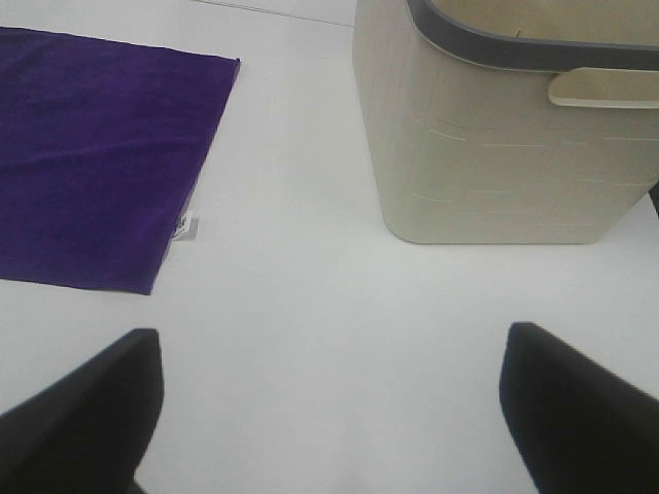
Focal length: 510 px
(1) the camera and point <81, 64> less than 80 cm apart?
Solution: yes
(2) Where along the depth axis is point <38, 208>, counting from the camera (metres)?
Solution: 0.438
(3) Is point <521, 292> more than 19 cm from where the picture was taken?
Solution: yes
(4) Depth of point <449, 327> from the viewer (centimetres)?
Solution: 39.3
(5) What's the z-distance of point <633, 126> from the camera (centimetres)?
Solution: 33.3
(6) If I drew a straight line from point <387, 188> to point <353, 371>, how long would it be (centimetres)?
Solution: 15.0
